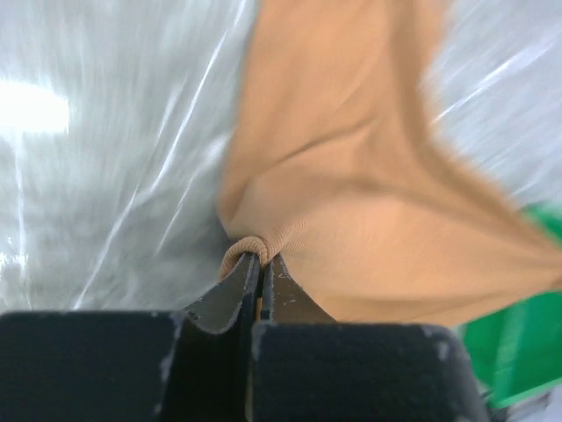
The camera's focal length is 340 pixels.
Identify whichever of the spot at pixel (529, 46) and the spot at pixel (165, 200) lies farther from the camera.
The spot at pixel (529, 46).

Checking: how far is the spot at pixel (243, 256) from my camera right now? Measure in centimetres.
12.9 centimetres.

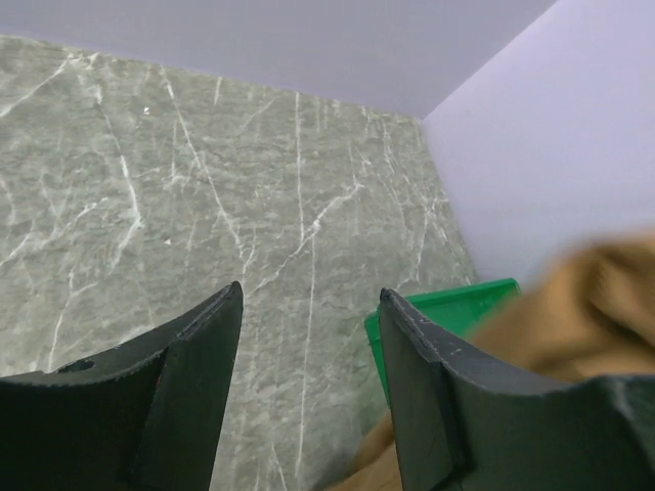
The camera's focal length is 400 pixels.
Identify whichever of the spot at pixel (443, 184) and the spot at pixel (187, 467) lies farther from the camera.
The spot at pixel (443, 184).

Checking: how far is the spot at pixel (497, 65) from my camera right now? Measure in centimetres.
80.0 centimetres.

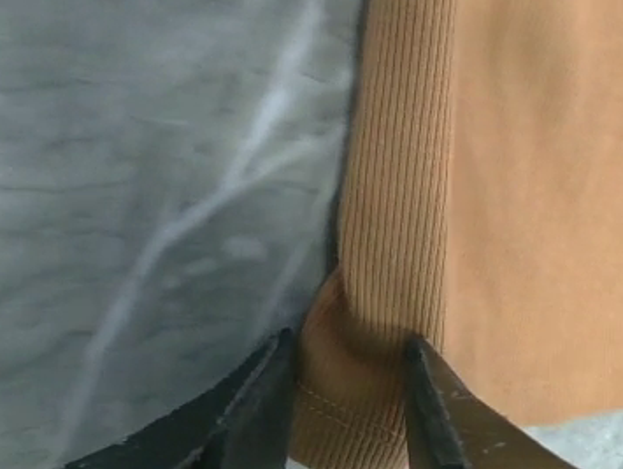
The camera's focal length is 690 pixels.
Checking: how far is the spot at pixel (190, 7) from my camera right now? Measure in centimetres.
11.9 centimetres.

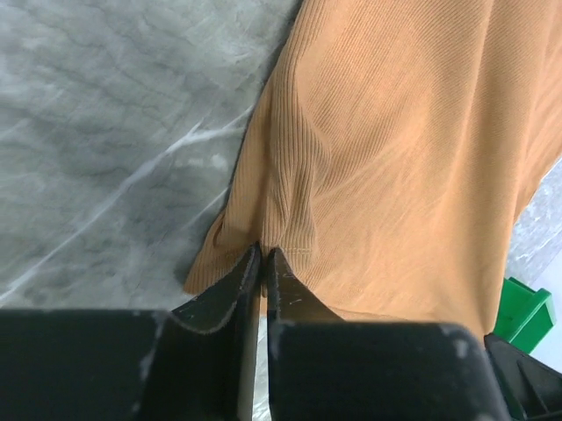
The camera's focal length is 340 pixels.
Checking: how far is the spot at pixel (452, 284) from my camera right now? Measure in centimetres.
31.3 centimetres.

